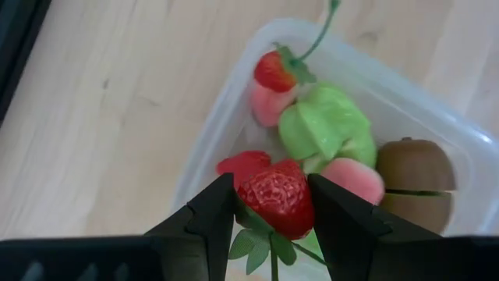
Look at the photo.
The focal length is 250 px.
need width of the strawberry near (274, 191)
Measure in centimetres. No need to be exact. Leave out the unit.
2
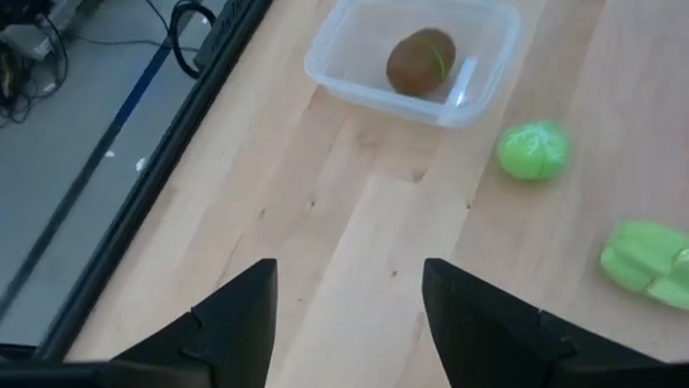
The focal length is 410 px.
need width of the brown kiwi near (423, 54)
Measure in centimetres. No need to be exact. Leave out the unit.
7
